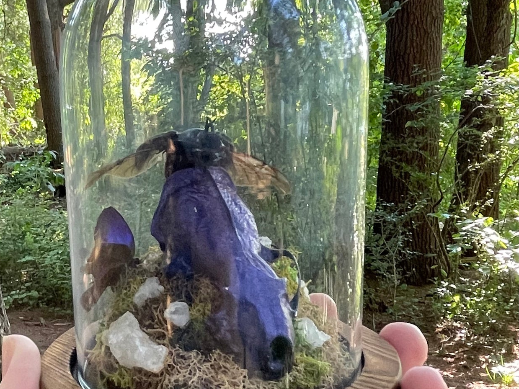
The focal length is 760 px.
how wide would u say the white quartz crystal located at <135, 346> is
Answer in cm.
Something like 1.2 cm.
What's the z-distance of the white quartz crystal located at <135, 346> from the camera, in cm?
Somewhere near 23.3 cm.
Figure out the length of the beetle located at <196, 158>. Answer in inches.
I make the beetle located at <196, 158> about 2.7 in.
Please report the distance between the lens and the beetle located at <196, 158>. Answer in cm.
Maybe 25.3 cm.
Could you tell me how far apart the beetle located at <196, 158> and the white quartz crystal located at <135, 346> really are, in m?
Around 0.064 m, point to point.
